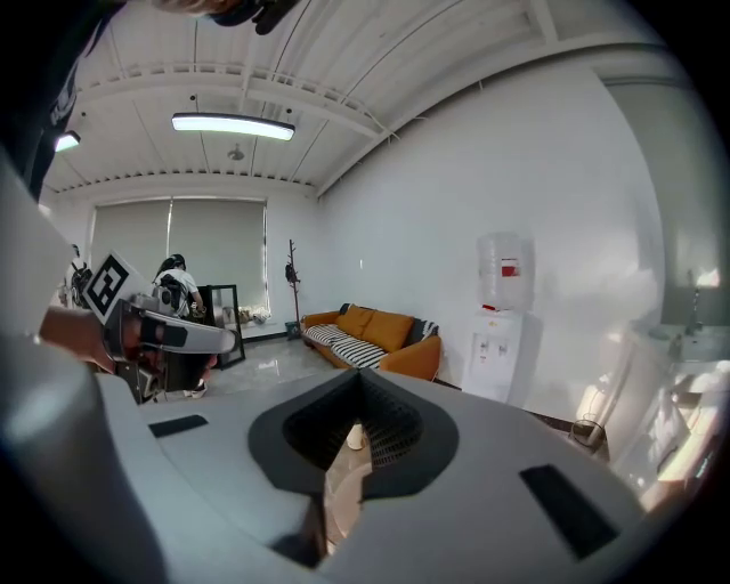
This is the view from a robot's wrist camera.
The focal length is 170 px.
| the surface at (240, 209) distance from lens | 2.54 meters |
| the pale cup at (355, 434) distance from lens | 0.50 meters |
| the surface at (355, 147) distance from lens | 2.03 meters |
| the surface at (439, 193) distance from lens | 1.37 meters |
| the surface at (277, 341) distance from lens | 2.79 meters |
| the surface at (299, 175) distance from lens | 2.64 meters |
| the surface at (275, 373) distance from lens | 1.78 meters |
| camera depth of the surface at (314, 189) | 3.14 meters |
